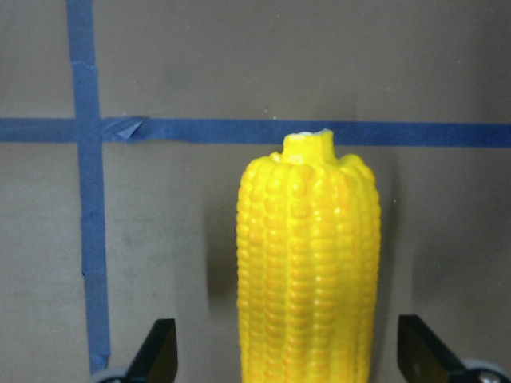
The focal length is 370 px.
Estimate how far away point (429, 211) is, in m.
0.159
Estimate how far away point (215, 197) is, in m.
0.157
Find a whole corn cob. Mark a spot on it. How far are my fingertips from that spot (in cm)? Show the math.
Where the fingertips would meet: at (284, 326), depth ~ 16.0 cm
Whole corn cob: at (307, 227), depth ~ 11.3 cm
Ahead = object depth - fingertip depth = 11.3 - 16.0 = -4.7 cm
Right of the fingertips ~ 0.3 cm
Down from the fingertips ~ -4.7 cm
Total distance = sqrt(ahead**2 + right**2 + down**2) = sqrt((-4.7)**2 + 0.3**2 + (-4.7)**2) = 6.7 cm
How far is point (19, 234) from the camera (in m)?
0.160
